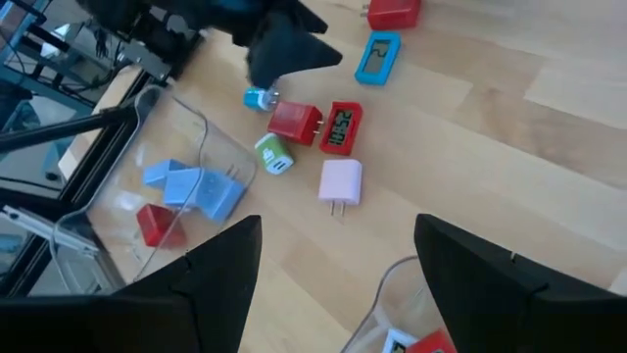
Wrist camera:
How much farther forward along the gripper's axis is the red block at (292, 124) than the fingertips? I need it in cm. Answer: Approx. 29.5cm
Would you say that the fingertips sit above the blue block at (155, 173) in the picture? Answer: No
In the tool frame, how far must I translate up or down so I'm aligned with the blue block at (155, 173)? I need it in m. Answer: Down by 0.100m
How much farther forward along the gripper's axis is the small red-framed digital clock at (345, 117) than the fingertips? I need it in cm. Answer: Approx. 28.4cm
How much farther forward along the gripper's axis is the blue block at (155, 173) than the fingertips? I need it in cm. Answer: Approx. 32.6cm
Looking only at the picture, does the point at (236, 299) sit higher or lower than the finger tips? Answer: Lower
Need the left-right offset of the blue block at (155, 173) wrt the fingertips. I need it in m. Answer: Left by 0.235m
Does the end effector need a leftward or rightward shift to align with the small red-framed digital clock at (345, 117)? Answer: Right
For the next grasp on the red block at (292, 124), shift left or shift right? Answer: Left
